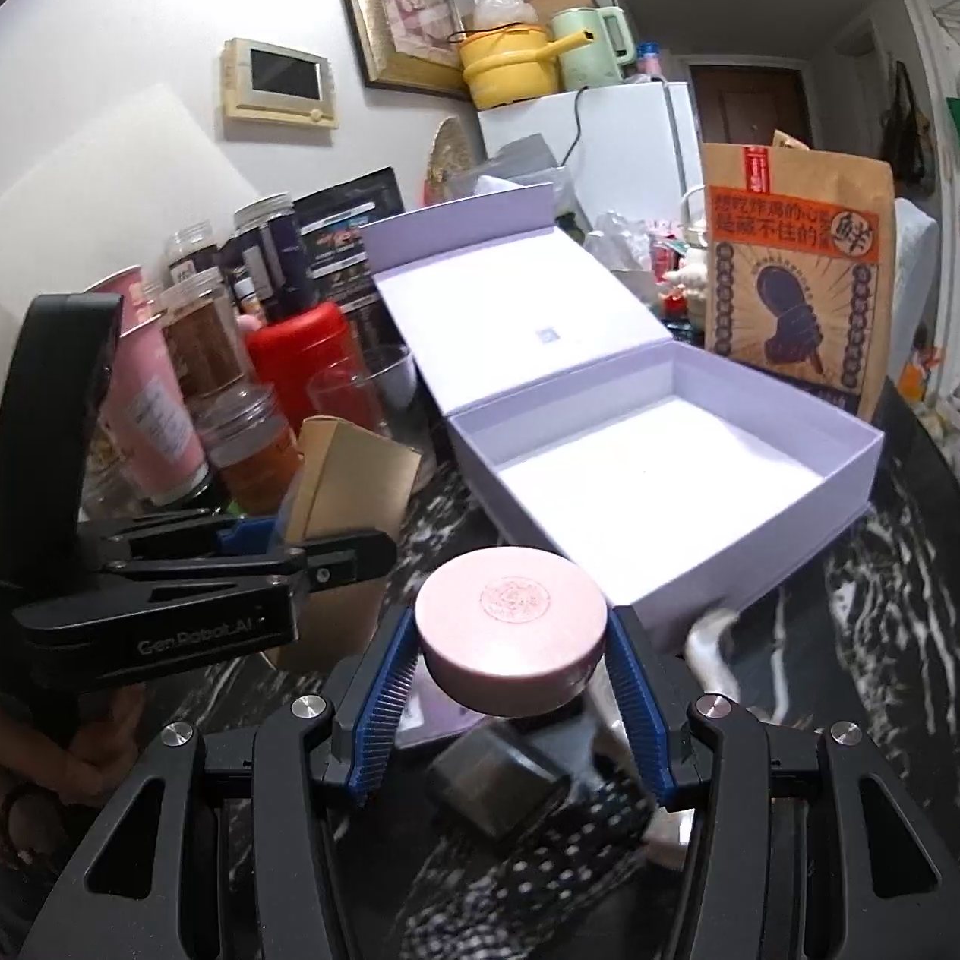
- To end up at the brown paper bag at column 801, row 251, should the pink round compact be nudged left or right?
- right
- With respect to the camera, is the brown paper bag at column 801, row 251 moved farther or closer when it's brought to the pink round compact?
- closer
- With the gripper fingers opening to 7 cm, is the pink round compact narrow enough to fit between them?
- yes
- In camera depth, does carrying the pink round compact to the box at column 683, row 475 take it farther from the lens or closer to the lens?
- farther
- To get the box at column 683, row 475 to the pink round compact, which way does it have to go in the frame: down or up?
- down
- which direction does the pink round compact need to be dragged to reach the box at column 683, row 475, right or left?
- right
